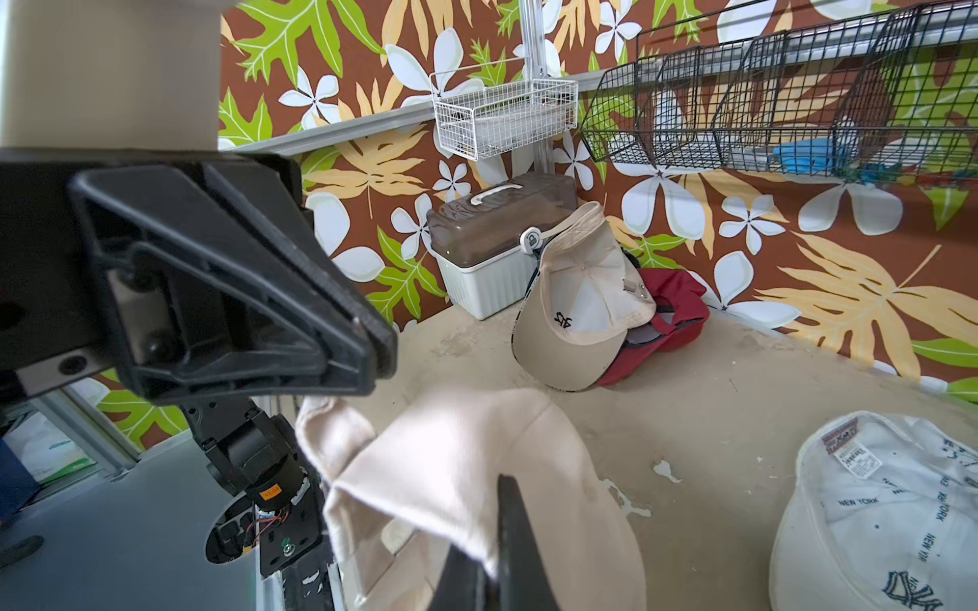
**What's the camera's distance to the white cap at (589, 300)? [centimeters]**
60 cm.

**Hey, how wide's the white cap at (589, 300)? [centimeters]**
24 cm.

